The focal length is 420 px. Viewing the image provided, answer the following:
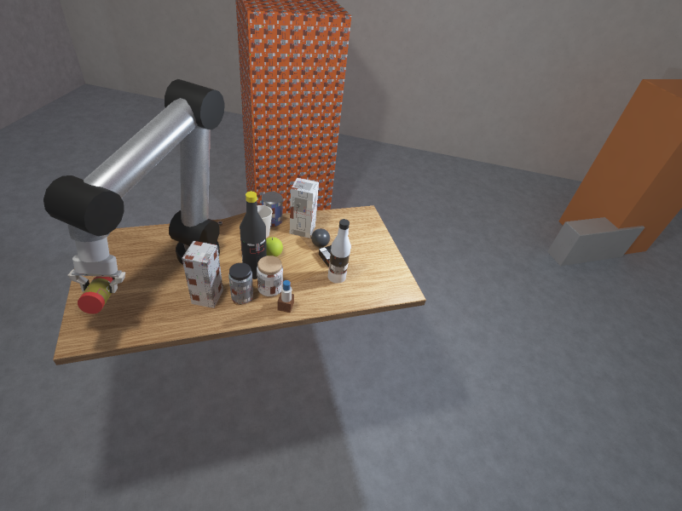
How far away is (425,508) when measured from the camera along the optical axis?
1750mm

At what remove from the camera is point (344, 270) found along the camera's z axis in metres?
1.325

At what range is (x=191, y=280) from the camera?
1.159 meters

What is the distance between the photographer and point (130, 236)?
1412 mm

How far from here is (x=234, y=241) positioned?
1447mm

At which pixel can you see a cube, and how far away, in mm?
[285, 305], 1226 mm

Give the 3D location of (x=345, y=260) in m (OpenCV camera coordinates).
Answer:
(0.015, 0.015, 1.291)

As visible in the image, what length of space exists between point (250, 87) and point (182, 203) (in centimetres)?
110.5

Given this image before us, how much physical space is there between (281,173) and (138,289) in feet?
4.494

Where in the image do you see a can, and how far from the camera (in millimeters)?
[274, 205], 1458 millimeters

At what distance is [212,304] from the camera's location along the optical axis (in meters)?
1.216

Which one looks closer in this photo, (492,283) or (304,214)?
(304,214)

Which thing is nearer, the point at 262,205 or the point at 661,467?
the point at 262,205

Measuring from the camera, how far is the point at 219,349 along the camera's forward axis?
7.213 feet

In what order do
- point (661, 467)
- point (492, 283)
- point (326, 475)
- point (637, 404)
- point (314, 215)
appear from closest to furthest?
point (314, 215) < point (326, 475) < point (661, 467) < point (637, 404) < point (492, 283)

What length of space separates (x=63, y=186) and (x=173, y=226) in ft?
1.331

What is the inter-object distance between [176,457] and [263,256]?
3.628 ft

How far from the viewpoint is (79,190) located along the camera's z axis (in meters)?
0.875

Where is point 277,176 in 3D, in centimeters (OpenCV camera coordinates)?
(-37.7, -46.8, 246.9)

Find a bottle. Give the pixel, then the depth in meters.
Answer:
(252,235), 1.204 meters

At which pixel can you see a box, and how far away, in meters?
[203, 273], 1.131 meters
